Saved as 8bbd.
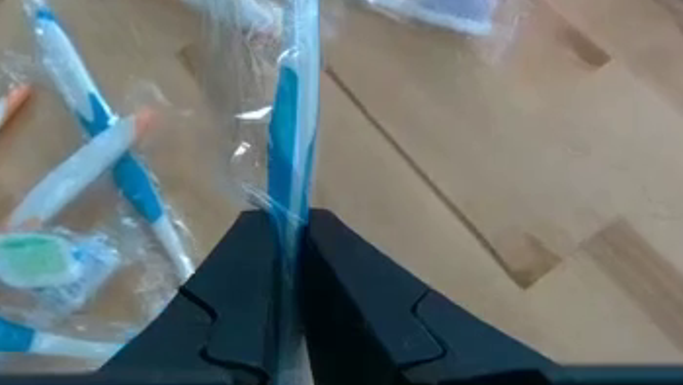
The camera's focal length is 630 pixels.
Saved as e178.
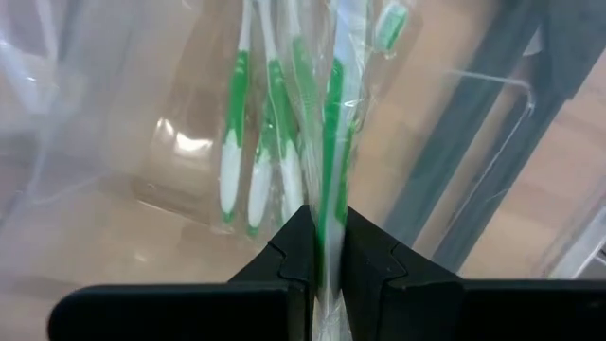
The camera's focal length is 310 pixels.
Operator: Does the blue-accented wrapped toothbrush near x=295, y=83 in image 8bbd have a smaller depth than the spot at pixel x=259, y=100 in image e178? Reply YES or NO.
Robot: YES.
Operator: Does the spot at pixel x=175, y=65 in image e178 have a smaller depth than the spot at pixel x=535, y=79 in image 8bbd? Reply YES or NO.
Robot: YES.
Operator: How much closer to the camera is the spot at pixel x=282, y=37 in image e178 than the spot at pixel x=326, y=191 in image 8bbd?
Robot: 4.6cm.
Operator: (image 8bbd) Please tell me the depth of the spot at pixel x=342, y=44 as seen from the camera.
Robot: 25.7cm.
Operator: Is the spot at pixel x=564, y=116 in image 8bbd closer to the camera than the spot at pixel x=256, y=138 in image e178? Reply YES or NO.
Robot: NO.
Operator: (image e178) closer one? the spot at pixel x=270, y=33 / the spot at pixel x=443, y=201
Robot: The spot at pixel x=270, y=33.
